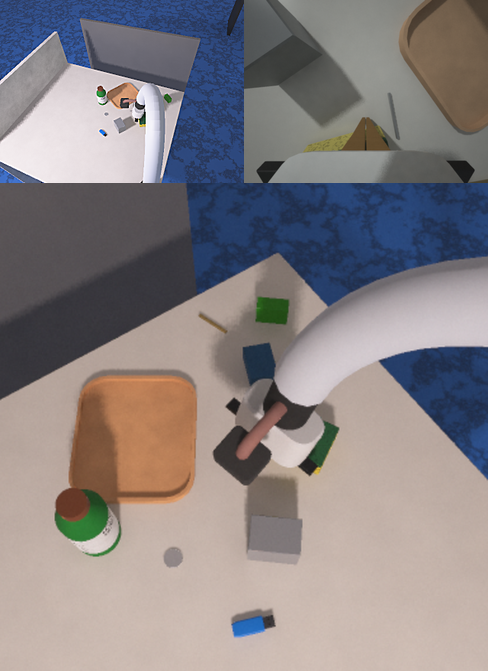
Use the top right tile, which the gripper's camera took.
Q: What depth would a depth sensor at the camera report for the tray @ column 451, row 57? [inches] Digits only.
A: 4.5
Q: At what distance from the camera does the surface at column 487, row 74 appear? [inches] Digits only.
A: 4.8
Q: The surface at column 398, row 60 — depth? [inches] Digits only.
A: 4.3
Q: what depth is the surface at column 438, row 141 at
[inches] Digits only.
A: 5.2
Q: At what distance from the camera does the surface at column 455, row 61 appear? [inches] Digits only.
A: 4.5
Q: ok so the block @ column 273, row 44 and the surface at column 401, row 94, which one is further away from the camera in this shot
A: surface at column 401, row 94
